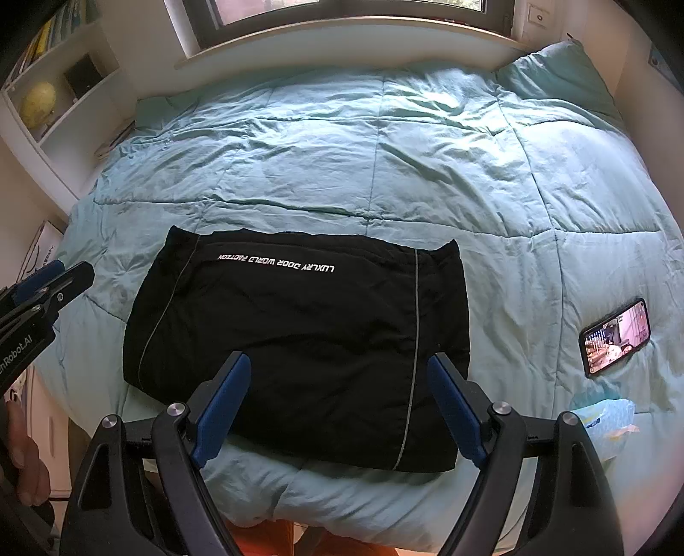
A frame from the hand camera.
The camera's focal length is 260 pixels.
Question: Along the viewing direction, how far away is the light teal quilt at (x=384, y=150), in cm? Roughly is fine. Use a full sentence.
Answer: Measured from the camera, the light teal quilt at (x=384, y=150) is 56 cm away.

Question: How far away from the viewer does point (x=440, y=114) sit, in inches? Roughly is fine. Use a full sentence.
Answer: Relative to the camera, point (x=440, y=114) sits at a depth of 23 in.

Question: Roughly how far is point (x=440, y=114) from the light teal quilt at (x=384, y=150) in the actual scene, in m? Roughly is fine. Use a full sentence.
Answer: The Euclidean distance from point (x=440, y=114) to the light teal quilt at (x=384, y=150) measures 0.24 m.

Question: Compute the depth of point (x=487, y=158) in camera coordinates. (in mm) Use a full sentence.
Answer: The camera sees point (x=487, y=158) at a depth of 495 mm.

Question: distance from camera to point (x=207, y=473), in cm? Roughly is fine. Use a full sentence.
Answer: The distance from the camera to point (x=207, y=473) is 26 cm.

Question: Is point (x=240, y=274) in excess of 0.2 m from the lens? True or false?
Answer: true

